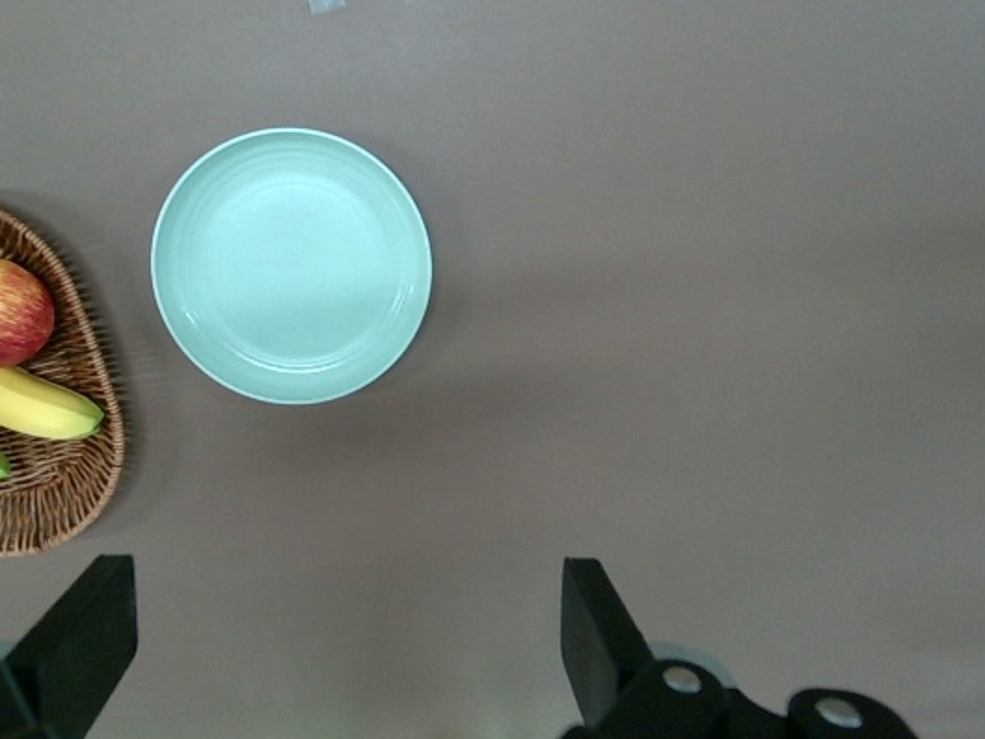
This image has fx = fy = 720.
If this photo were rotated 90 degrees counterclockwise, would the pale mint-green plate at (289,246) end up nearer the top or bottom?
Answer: bottom
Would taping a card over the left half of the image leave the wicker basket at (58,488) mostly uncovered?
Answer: no
